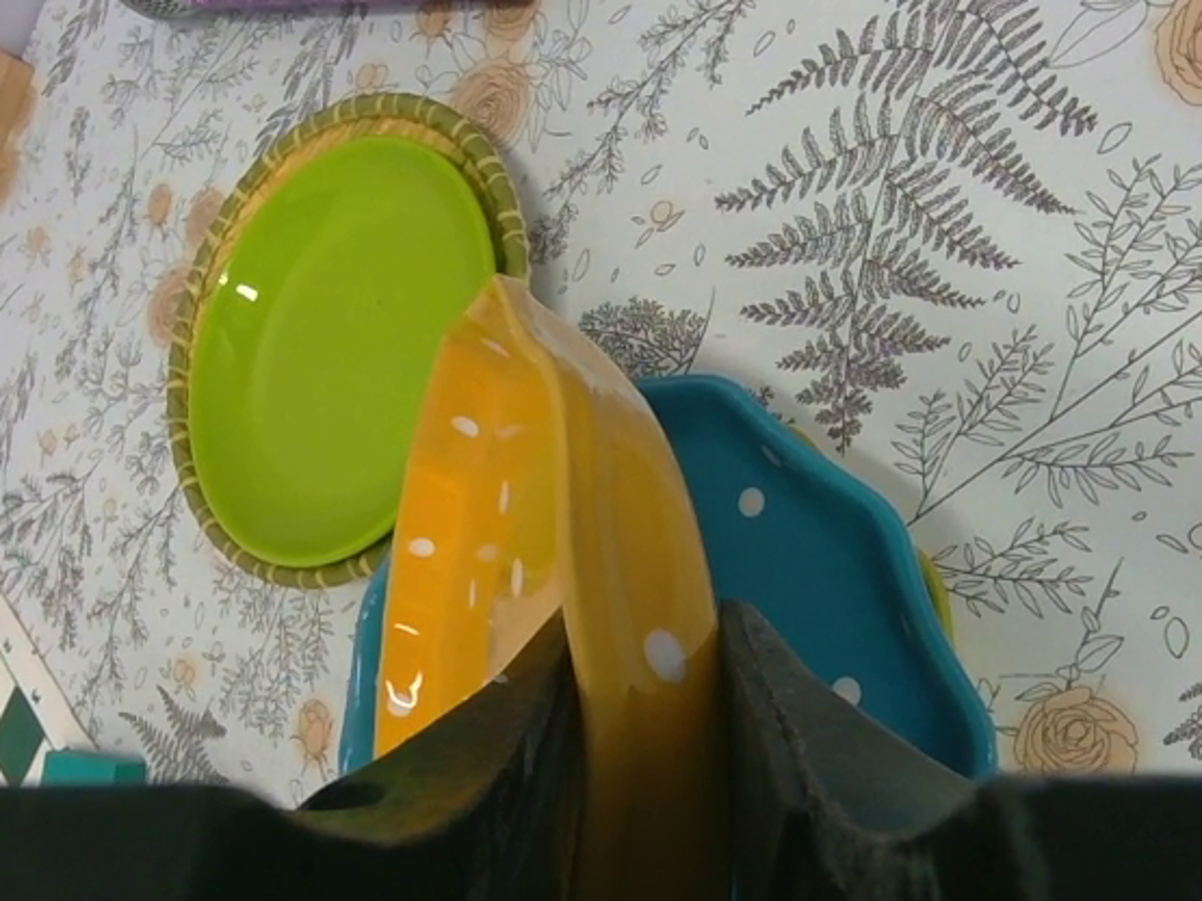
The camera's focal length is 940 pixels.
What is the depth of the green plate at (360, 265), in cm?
32.5
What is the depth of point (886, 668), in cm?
19.9
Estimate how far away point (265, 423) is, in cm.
34.3
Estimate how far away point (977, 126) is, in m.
0.247
